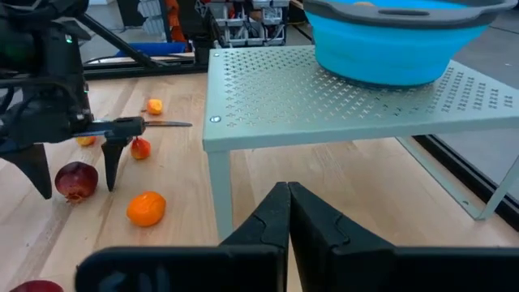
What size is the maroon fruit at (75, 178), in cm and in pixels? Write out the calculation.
True size ≈ 4.9 cm
Edges: (64, 166), (91, 195)
Size in pixels = √((91 − 64)² + (195 − 166)²) = 40 px
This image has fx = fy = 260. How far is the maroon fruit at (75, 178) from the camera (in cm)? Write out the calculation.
Distance = focal length × true size ÷ size in pixels = 260 × 4.9 ÷ 40 = 31.9 cm
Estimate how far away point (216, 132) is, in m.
0.206
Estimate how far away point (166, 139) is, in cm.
46.4
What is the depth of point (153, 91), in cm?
62.4
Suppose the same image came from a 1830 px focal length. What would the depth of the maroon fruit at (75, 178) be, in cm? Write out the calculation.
Distance = focal length × true size ÷ size in pixels = 1830 × 4.9 ÷ 40 = 224.2 cm
